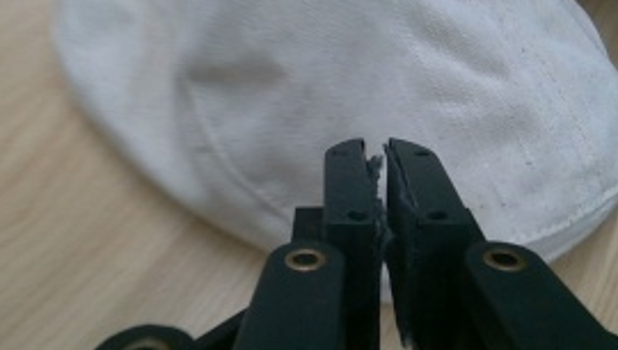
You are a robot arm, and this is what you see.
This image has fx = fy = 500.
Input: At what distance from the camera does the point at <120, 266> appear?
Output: approximately 161 millimeters
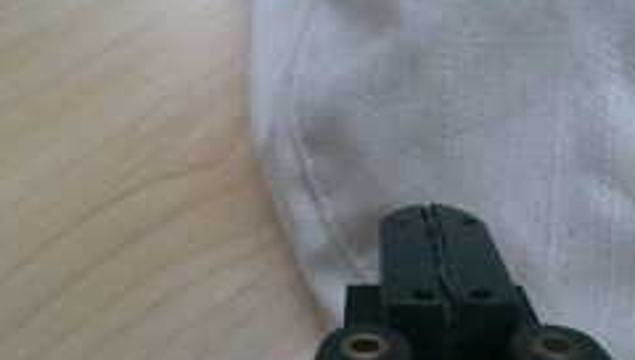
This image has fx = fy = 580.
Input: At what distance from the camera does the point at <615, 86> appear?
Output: approximately 116 millimeters
